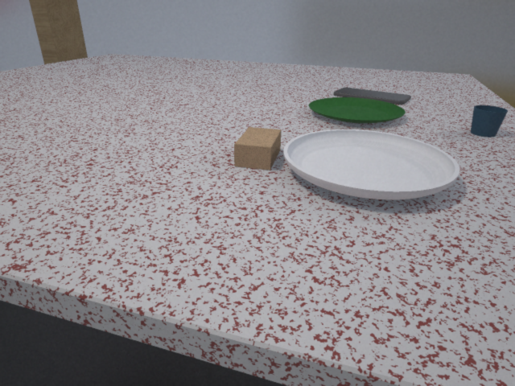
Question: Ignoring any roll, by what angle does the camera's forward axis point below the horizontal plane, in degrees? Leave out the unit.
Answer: 27

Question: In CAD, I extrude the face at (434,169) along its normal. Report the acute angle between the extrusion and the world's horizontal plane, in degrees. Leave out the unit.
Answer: 64

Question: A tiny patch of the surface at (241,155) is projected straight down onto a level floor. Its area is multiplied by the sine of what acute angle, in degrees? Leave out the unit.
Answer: 0

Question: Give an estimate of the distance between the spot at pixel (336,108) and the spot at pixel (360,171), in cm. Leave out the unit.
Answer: 30.7

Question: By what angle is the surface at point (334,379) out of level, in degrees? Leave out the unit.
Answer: 90

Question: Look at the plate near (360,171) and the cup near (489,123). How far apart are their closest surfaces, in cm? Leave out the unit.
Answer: 16.2

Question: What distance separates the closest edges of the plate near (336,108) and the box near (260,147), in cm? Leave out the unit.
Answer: 15.5

